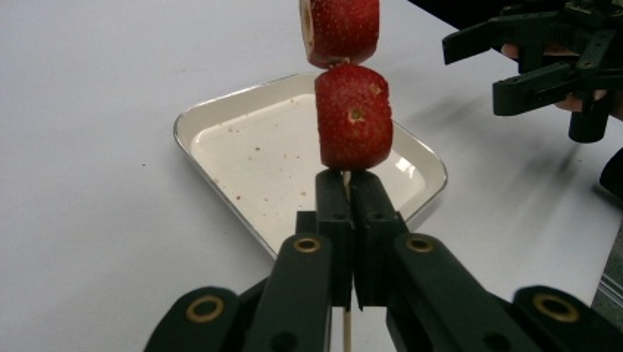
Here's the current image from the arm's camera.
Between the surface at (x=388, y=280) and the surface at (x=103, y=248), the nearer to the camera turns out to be the surface at (x=388, y=280).
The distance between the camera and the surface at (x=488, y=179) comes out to 26.3 centimeters.
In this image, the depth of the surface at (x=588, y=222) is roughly 25.4 centimeters.
